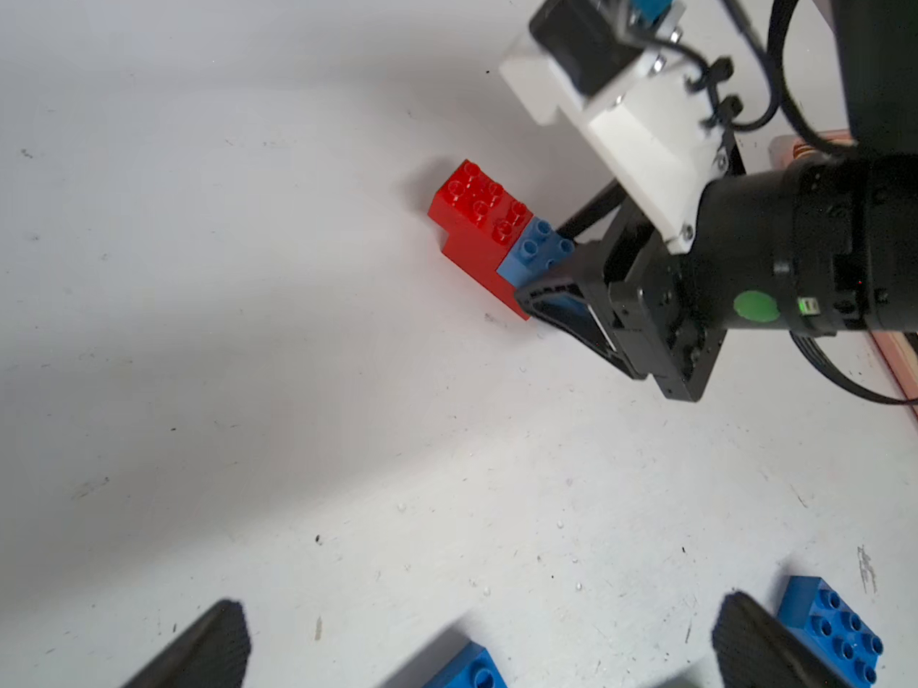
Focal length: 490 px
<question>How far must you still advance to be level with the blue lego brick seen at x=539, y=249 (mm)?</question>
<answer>Approximately 193 mm</answer>
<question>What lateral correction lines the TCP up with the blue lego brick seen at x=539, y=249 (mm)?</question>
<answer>34 mm to the right</answer>
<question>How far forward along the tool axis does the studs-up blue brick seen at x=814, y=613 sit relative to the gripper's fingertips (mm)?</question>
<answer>Approximately 112 mm</answer>
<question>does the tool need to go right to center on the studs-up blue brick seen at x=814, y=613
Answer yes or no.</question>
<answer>Yes</answer>
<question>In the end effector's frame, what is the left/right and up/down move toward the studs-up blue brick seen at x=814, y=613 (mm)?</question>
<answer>185 mm to the right, 156 mm down</answer>
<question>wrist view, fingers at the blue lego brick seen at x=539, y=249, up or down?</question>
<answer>Up</answer>
